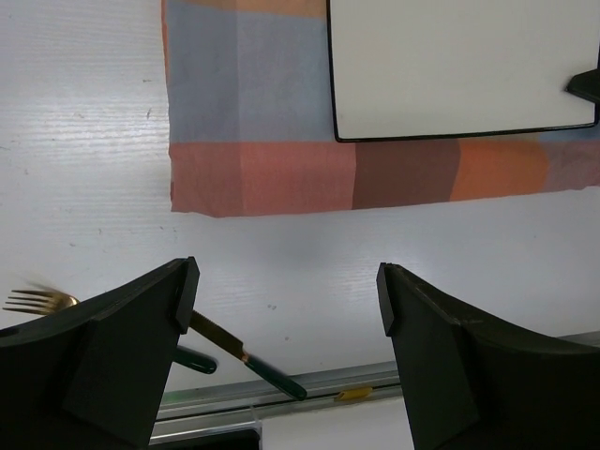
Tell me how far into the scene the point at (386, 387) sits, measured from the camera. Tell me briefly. The distance between the lens and the point at (386, 387) is 17.1 in.
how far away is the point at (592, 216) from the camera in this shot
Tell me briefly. From the lens, the point at (592, 216) is about 16.9 in away.
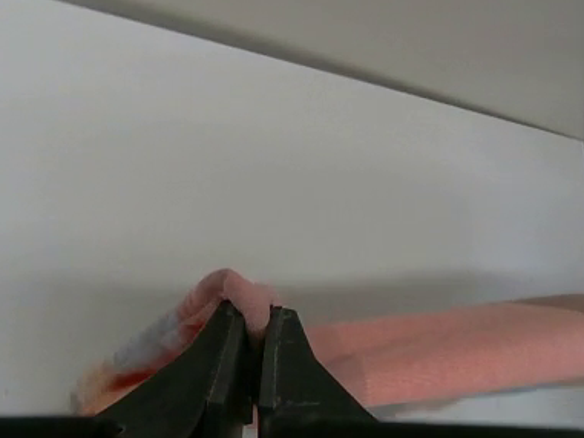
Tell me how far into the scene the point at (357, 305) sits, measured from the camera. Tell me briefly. The distance between the lens and the point at (357, 305) is 23.7 in.
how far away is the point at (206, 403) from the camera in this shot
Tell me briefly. From the lens, the point at (206, 403) is about 3.3 in away.
